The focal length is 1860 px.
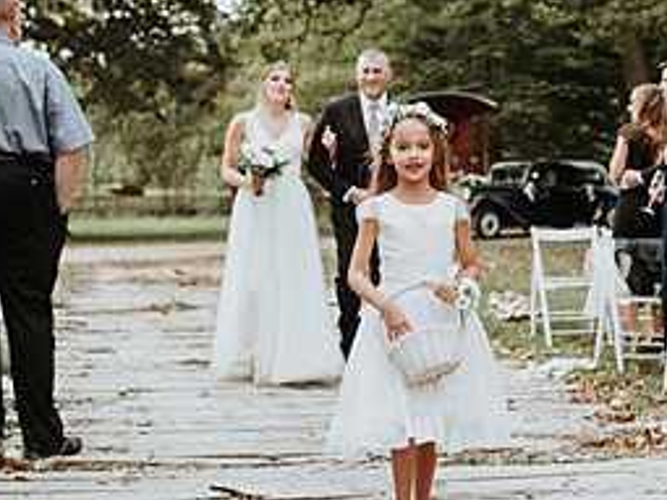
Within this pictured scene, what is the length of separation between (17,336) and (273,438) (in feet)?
4.57

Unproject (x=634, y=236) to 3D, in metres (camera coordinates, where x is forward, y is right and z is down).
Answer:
(11.57, 1.89, -0.08)

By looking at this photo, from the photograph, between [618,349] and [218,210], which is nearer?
[618,349]

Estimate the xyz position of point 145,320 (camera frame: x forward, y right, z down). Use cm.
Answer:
(1570, -157, 59)

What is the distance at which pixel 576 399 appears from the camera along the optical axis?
394 inches

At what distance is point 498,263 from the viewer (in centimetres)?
2342

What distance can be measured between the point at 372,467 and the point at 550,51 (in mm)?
29841

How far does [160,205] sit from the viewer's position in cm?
5598

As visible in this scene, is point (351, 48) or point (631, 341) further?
point (351, 48)

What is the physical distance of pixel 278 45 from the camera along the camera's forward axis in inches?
1446

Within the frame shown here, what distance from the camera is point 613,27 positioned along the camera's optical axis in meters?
27.7

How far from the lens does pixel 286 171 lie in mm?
11138

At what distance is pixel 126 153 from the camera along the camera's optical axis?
190 ft

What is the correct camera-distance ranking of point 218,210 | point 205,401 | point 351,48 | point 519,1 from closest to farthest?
1. point 205,401
2. point 519,1
3. point 351,48
4. point 218,210

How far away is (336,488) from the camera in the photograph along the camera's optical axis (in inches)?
290

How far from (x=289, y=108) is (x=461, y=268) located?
499cm

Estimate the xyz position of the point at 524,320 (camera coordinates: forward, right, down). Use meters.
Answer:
(14.46, 1.49, 0.55)

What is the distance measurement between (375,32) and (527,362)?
1075 inches

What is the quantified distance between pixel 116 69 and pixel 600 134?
12.2 metres

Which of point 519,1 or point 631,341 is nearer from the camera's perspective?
point 631,341

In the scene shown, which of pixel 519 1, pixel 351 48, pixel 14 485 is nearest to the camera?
pixel 14 485

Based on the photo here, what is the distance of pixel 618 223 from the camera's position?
11530 millimetres

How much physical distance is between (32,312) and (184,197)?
49.9m
